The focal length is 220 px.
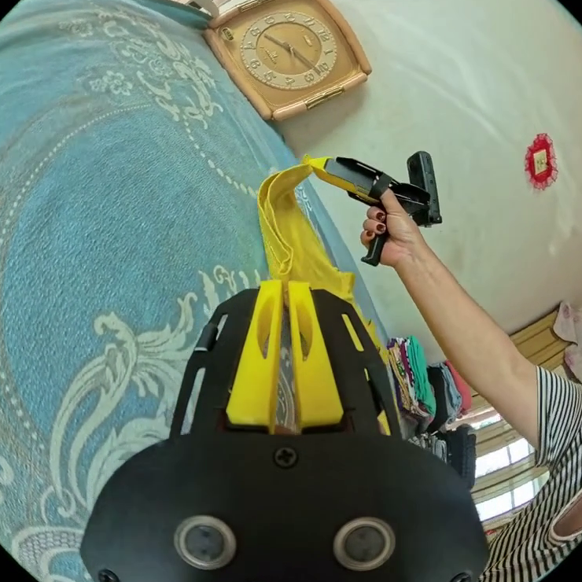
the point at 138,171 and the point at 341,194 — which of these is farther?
the point at 341,194

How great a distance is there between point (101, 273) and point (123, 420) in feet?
0.33

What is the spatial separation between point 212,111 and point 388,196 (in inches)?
15.15

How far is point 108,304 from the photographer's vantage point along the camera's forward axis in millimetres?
120

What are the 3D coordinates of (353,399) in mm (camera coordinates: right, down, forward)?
(21, 36, 67)

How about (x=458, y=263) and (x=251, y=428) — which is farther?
(x=458, y=263)

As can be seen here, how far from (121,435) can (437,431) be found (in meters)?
1.94

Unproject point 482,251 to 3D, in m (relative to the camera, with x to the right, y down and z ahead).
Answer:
(1.178, -0.243, 1.045)

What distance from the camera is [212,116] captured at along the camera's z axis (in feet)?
1.11

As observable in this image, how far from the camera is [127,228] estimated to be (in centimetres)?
14.7

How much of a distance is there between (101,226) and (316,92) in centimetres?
85.0

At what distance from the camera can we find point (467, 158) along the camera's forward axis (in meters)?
0.74

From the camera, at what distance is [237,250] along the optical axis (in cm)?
28.9

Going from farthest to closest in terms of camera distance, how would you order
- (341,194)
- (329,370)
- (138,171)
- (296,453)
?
(341,194) → (138,171) → (329,370) → (296,453)

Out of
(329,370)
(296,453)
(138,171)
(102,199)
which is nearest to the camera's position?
(296,453)

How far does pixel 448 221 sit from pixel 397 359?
0.86 meters

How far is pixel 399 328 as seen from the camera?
1.48 metres

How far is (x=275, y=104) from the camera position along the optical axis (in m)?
0.62

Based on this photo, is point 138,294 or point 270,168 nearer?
point 138,294

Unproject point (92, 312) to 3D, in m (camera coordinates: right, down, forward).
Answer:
(-0.128, 0.014, 0.107)

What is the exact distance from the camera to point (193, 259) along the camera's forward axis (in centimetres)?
21.0

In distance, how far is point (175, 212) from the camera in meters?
0.20

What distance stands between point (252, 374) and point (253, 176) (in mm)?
437
